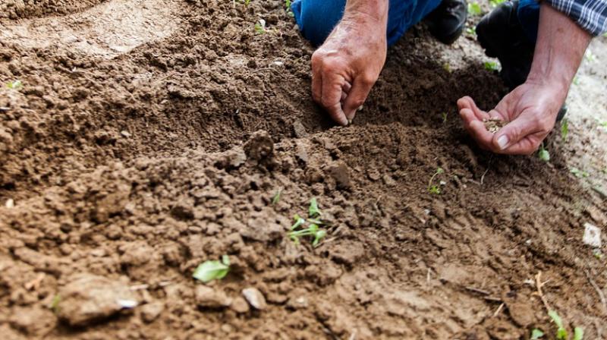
Give me the width of the small green plant @ 310,225, please. Roughly is fine. Don't use digits.
Five centimetres.
Estimate the distance between the camera and the twig on soil @ 539,290. Roughly is fine. Don't use digits.
Eighty centimetres.
The small green plant @ 310,225 vs the stone in soil @ 92,299, which is nearer the lens?
The stone in soil.
The twig on soil @ 539,290 from the small green plant @ 310,225, distance? Roughly is fine. Don't use digits.
Thirty-two centimetres.
Report the longest visible dimension of the stone in soil @ 92,299. Roughly is fine. Don't use digits.
Eight centimetres.
